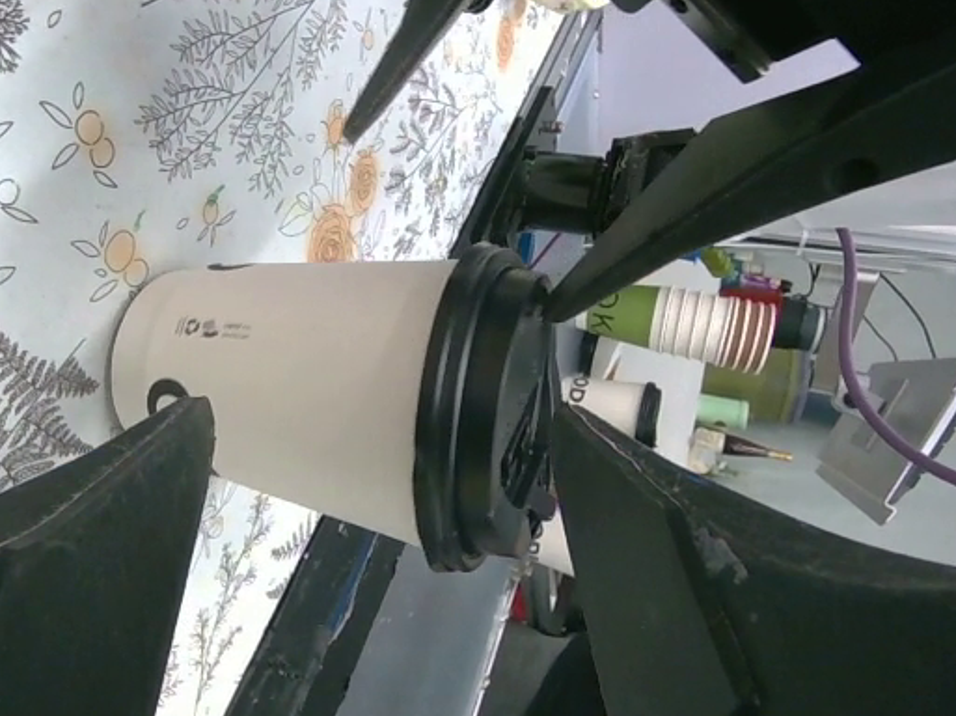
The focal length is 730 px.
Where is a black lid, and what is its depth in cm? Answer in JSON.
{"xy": [487, 388], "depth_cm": 16.5}
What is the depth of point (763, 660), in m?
0.067
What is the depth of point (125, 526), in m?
0.101
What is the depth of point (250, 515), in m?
0.309
